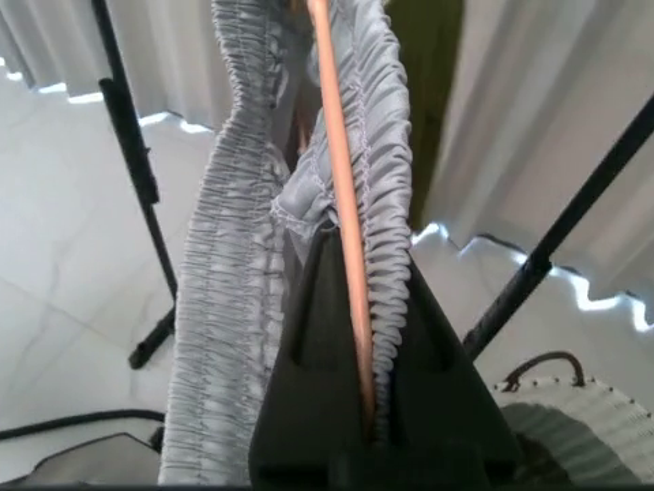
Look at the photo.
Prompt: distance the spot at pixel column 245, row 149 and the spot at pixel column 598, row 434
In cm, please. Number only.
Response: 99

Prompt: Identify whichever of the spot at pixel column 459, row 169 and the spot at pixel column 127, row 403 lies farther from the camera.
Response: spot at pixel column 459, row 169

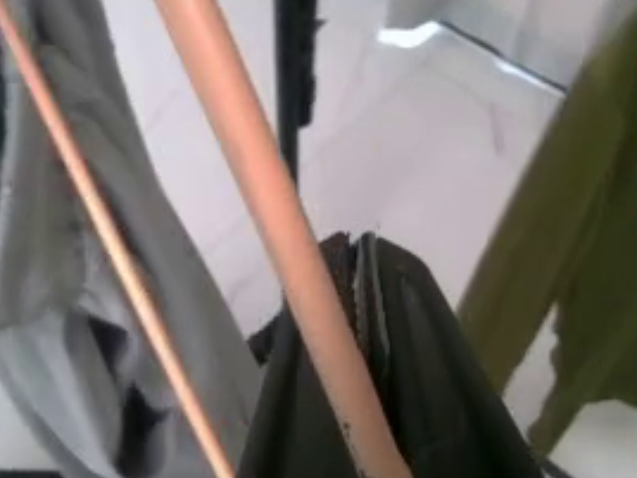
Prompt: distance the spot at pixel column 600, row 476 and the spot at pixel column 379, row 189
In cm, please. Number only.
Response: 62

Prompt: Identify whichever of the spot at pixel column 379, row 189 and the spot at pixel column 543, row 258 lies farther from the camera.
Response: spot at pixel column 379, row 189

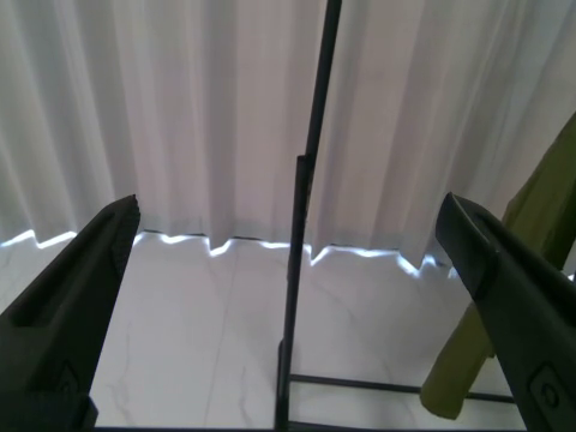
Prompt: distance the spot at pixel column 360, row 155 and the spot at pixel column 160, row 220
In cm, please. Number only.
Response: 86

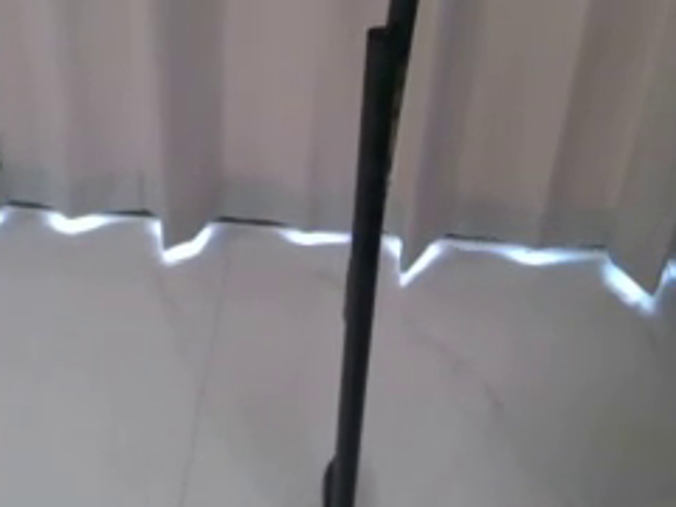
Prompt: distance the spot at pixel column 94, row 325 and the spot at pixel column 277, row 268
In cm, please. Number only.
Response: 33

